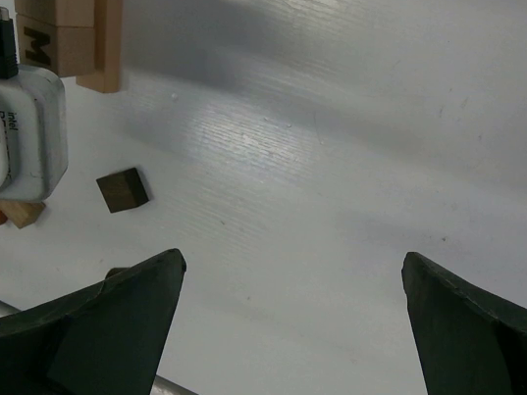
**Starting from the middle of the photo, should the arm slide right or left to touch the longer light tan wood block at x=104, y=80? Return JSON.**
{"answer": "left"}

**If the right half of the photo were blacked out, could you still see the longer light tan wood block at x=104, y=80? Return JSON.**
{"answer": "yes"}

